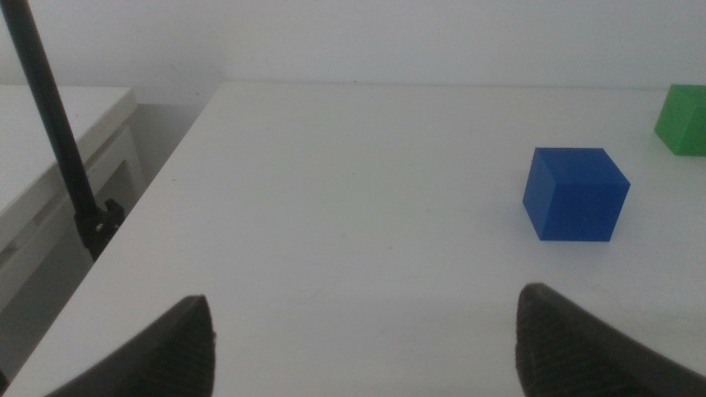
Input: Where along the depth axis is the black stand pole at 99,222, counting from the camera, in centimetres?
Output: 46 centimeters.
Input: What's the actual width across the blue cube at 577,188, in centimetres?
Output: 7 centimeters.
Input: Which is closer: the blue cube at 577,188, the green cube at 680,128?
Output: The blue cube.
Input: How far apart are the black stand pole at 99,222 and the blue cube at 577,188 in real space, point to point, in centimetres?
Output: 41 centimeters.
